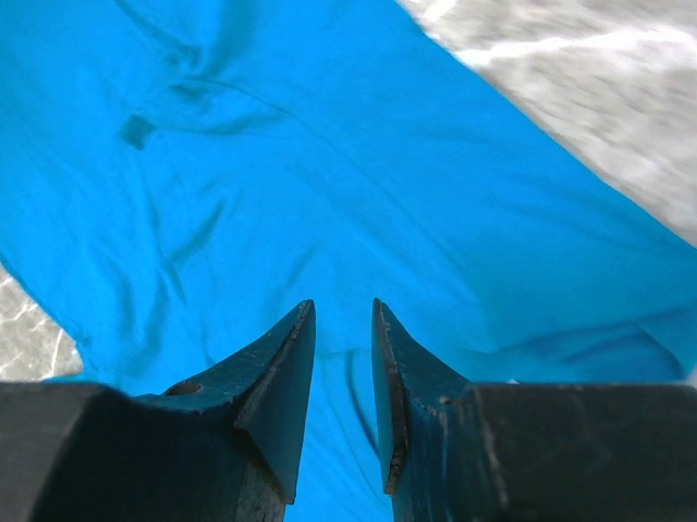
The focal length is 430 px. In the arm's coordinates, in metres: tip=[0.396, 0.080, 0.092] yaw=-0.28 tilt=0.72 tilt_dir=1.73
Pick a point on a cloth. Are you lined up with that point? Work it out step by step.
Cloth: pixel (219, 163)
Going straight down, the gripper lands at: (401, 262)
Gap right in the picture ≈ -0.107 m
Gap up in the picture ≈ 0.049 m
Picture right, in the arm's axes = (cos(yaw), sin(yaw)) = (cos(-0.28), sin(-0.28)) = (0.961, -0.276)
Picture up, in the arm's axes = (-sin(yaw), cos(yaw)) = (0.276, 0.961)
Move = gap right × picture right + gap up × picture up = -0.107 × (0.961, -0.276) + 0.049 × (0.276, 0.961) = (-0.089, 0.077) m
Target = tip + move = (0.396, 0.080) + (-0.089, 0.077) = (0.307, 0.157) m
Length of the move = √((-0.089)² + 0.077²) = 0.118 m
Lined up (within 0.02 m)? 0.118 ≥ 0.02, so no
